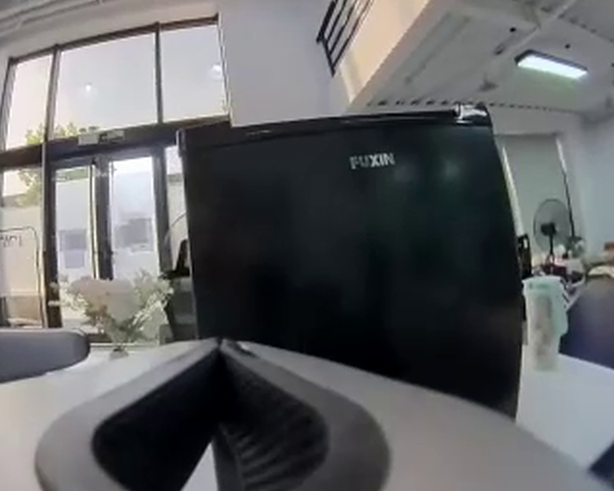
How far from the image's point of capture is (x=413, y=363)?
0.32 metres

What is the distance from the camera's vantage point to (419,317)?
31.6cm

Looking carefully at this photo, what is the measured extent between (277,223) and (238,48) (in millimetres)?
3816

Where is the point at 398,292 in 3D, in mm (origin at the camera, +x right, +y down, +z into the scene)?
(95, 49, 310)

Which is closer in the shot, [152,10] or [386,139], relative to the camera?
[386,139]

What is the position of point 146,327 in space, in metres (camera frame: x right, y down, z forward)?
(-0.337, 0.189, 0.560)

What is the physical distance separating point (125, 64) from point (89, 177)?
5.624ft

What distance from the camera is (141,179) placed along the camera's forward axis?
2971 millimetres

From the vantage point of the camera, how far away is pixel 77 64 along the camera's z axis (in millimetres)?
2700

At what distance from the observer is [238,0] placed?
121.82 inches

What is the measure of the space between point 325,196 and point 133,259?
3.32 m

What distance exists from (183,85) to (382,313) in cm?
390.2

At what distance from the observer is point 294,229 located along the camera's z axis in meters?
0.29

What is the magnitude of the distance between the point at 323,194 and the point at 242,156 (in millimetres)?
92

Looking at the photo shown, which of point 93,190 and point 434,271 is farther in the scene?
point 93,190

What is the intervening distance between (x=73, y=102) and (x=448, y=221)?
4385 mm

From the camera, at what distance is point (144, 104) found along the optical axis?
9.795 ft

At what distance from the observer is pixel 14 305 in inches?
92.77

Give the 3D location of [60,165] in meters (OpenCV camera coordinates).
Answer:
(-3.008, -0.926, 2.629)

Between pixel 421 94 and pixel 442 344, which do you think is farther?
pixel 421 94

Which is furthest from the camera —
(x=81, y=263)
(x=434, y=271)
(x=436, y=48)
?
(x=81, y=263)

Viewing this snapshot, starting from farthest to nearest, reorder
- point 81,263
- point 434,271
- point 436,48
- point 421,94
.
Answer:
point 421,94 → point 81,263 → point 436,48 → point 434,271

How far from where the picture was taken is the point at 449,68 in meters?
2.65
